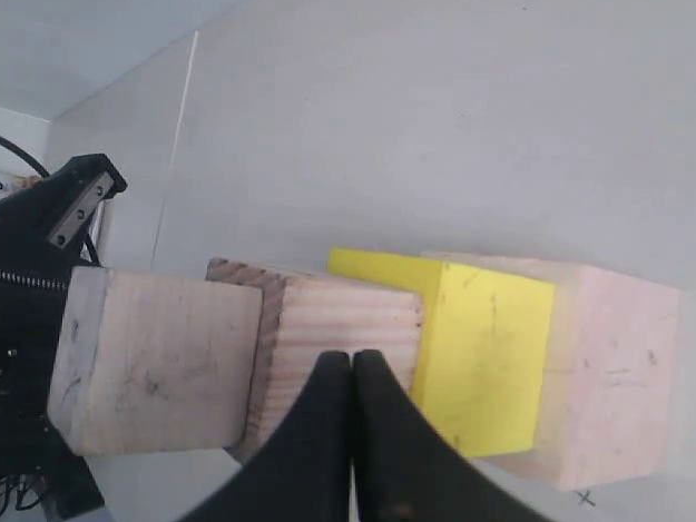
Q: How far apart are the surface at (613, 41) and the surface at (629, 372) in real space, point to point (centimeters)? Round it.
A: about 17cm
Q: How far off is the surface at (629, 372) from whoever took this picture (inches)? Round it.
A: about 9in
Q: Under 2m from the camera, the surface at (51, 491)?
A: yes
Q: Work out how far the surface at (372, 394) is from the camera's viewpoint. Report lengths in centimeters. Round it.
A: about 10cm
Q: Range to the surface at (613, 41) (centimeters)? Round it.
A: about 28cm
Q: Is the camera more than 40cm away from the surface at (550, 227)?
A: no
